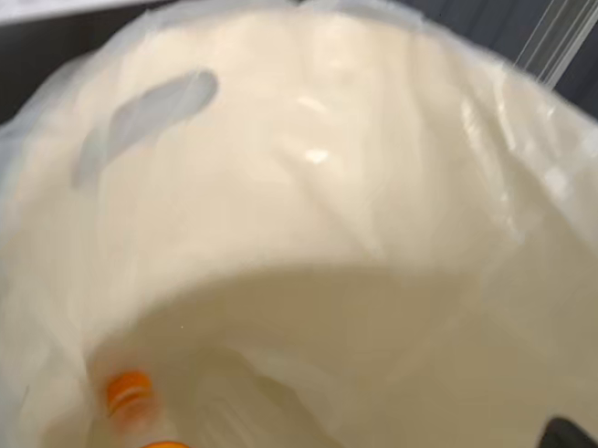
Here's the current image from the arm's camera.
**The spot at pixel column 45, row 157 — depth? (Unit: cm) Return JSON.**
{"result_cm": 19.7}

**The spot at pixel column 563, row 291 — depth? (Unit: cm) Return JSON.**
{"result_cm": 30.4}

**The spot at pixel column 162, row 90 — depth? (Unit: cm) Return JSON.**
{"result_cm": 26.3}

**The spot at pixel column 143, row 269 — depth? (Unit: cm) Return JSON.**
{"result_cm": 33.5}

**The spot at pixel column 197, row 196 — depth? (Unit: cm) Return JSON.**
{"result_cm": 32.9}

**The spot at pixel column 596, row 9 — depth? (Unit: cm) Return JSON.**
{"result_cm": 65.2}

